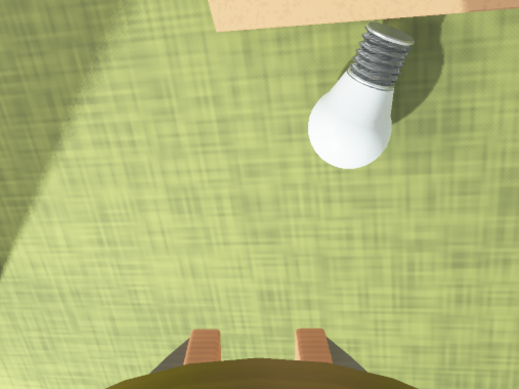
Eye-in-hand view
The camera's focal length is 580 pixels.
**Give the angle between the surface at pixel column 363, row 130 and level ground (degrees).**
roughly 27°

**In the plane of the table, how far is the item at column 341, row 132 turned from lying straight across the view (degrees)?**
roughly 72°

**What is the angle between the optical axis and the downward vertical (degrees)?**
roughly 30°

